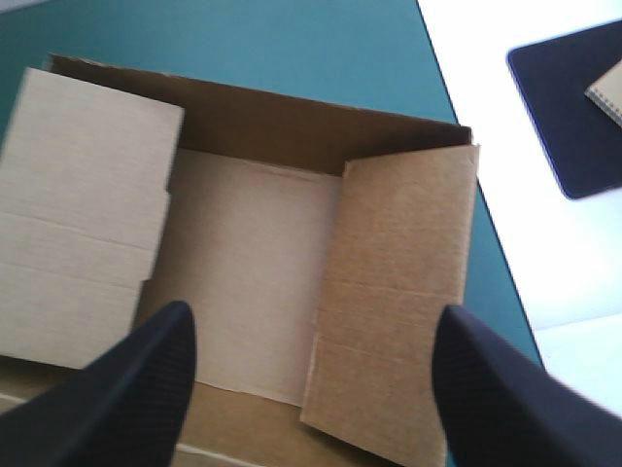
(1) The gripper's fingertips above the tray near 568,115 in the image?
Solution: no
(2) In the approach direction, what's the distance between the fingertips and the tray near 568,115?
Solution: 34.2 cm
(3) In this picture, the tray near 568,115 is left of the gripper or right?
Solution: right
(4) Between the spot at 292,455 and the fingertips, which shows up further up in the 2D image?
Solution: the fingertips
